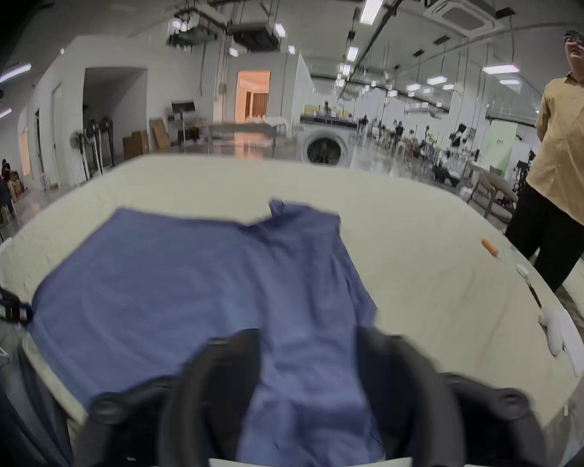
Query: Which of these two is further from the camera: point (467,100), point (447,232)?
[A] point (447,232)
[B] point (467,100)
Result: B
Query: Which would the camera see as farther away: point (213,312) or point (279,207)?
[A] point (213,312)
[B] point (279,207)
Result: B
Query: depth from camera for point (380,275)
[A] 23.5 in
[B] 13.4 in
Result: B
